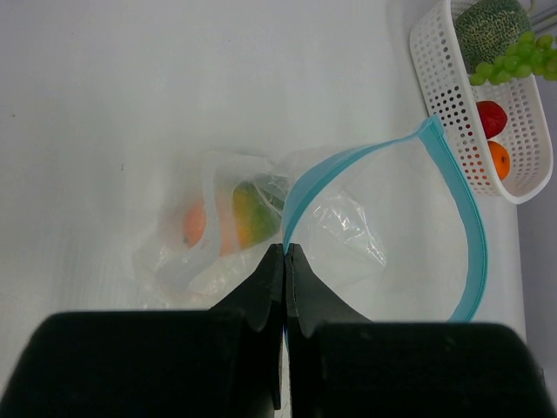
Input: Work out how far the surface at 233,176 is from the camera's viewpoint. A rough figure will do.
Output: Around 35 centimeters.
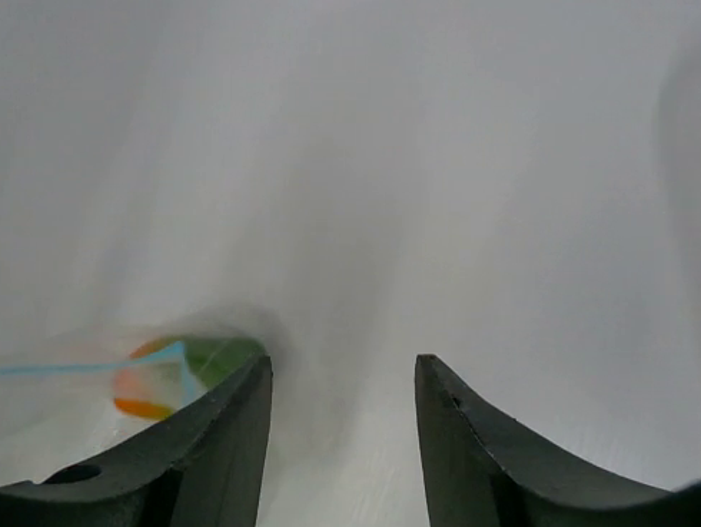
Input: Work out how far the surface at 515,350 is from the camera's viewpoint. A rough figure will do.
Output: Around 42 centimeters.
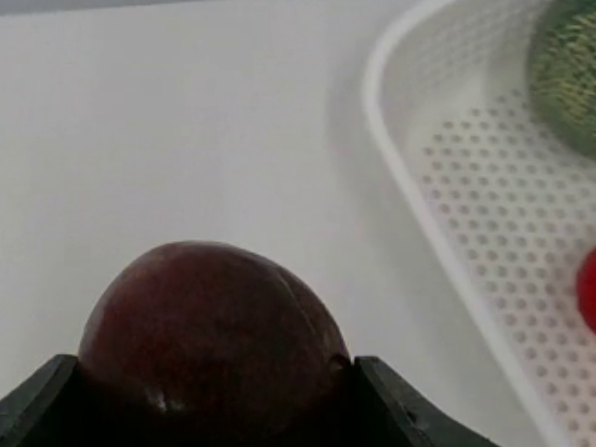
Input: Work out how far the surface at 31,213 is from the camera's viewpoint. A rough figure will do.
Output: Around 50 centimeters.
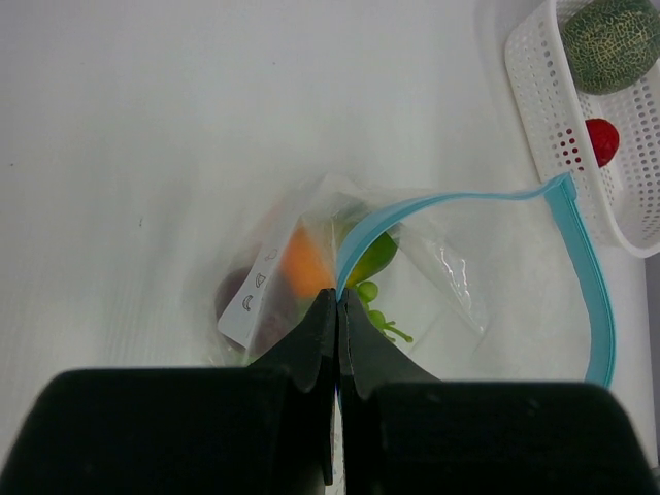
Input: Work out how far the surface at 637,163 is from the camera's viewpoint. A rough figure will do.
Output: Around 60 centimeters.
